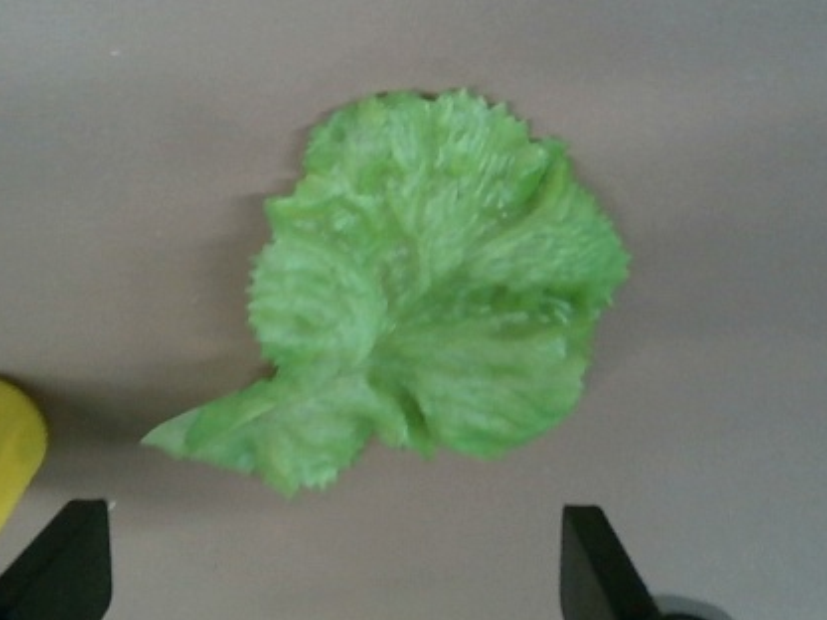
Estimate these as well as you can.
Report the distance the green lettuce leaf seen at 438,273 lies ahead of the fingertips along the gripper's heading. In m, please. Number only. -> 0.084
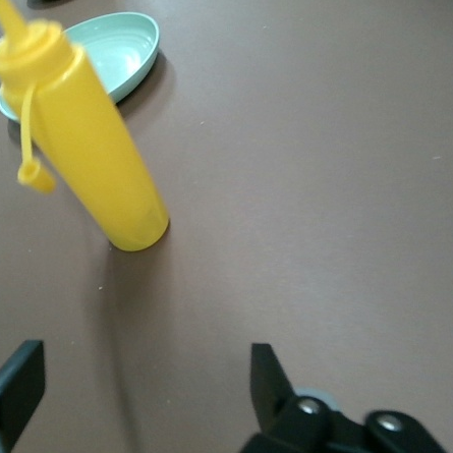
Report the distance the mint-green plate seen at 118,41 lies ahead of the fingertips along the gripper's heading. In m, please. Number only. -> 0.339
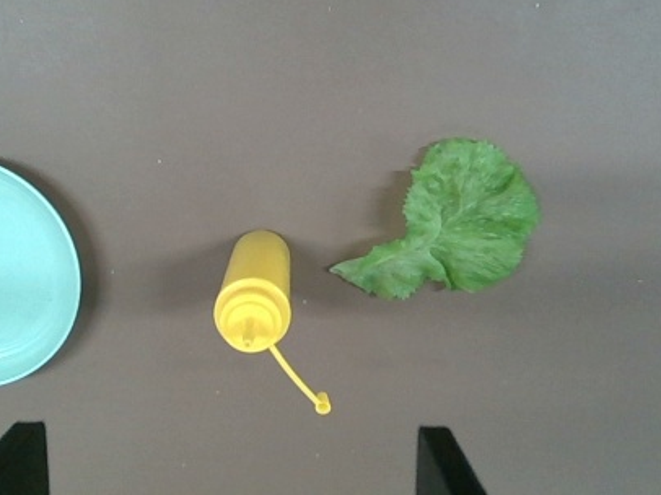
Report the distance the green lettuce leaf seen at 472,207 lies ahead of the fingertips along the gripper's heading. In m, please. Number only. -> 0.342
